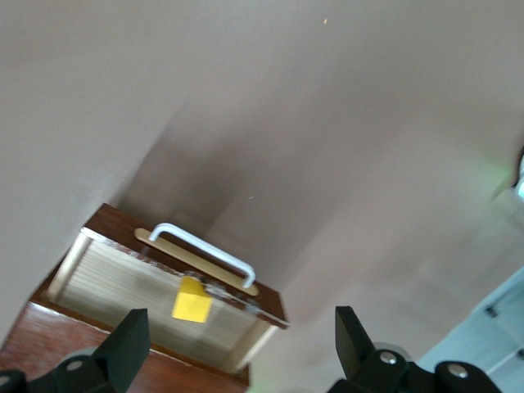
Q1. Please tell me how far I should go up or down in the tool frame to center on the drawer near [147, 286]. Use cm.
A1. down by 12.4

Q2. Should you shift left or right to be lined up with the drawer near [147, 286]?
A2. left

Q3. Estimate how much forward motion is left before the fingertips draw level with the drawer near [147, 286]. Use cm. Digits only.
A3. 33.5

